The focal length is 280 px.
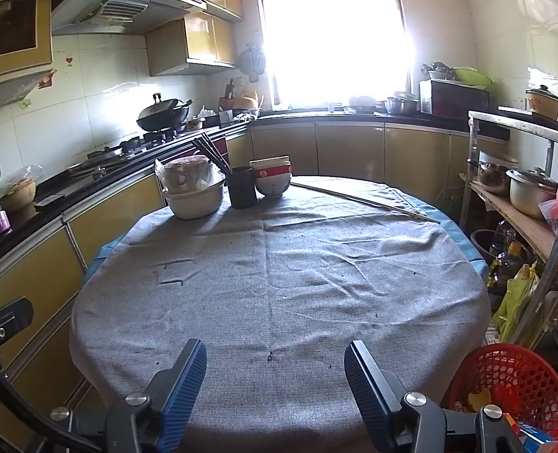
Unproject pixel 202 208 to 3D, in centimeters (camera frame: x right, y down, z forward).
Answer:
(-20.1, -5.1, 72.2)

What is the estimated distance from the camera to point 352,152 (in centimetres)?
166.4

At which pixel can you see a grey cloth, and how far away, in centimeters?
(282, 277), 45.6 centimeters

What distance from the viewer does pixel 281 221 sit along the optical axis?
654mm

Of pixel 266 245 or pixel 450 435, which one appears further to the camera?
pixel 266 245

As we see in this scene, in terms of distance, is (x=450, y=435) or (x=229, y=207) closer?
(x=450, y=435)

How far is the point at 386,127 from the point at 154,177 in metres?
1.316

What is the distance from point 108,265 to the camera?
1.802 ft

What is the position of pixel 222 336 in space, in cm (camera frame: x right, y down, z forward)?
(-7.5, 14.4, 34.5)

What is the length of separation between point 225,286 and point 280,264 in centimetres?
10.4

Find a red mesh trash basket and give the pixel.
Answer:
(514, 386)

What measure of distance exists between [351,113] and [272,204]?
1.240 meters

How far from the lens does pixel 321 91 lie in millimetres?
2116

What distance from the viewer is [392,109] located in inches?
70.62

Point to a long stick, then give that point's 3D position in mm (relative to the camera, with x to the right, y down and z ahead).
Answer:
(364, 201), at (227, -71, 721)

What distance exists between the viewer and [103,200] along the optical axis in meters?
0.728

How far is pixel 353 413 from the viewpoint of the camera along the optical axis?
0.226 m

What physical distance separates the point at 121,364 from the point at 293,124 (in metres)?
1.669

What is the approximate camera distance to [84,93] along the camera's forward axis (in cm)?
108.1

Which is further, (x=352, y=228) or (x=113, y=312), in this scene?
(x=352, y=228)
